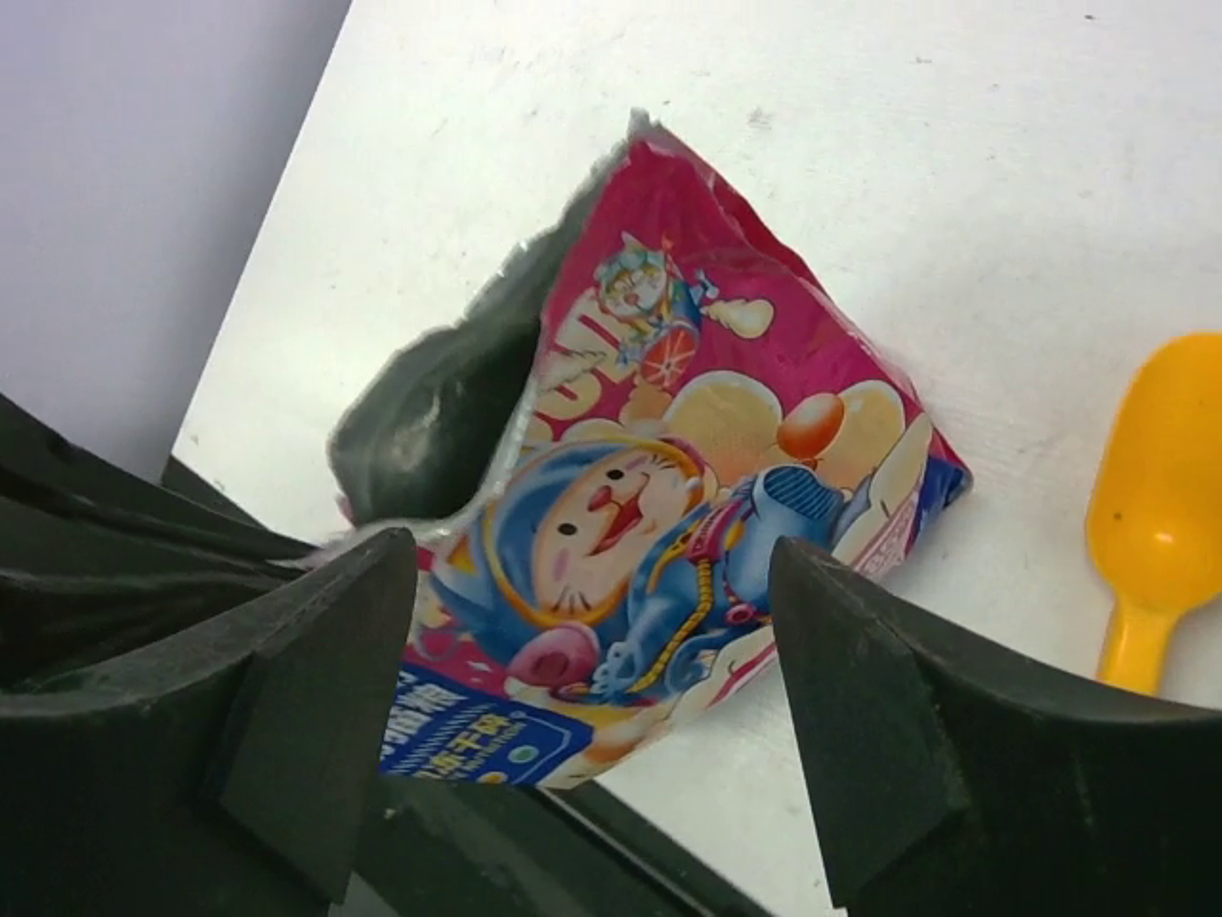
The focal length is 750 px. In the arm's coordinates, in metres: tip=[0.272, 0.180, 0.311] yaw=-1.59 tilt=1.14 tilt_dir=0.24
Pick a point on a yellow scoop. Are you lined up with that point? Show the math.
Yellow scoop: pixel (1156, 505)
Going straight down, the gripper lands at: (875, 592)
Offset right in the image ~ 0.131 m
Offset up in the image ~ 0.036 m
Image right, in the arm's axes = (cos(yaw), sin(yaw)) = (cos(-1.59), sin(-1.59)) = (-0.019, -1.000)
Image up, in the arm's axes = (-sin(yaw), cos(yaw)) = (1.000, -0.019)
Move = offset right * image right + offset up * image up = 0.131 * (-0.019, -1.000) + 0.036 * (1.000, -0.019) = (0.034, -0.132) m
Goal = tip + move = (0.272, 0.180) + (0.034, -0.132) = (0.306, 0.048) m
Distance to move = sqrt(0.034**2 + (-0.132)**2) = 0.136 m
Lined up (within 0.02 m)? 0.136 >= 0.02, so no
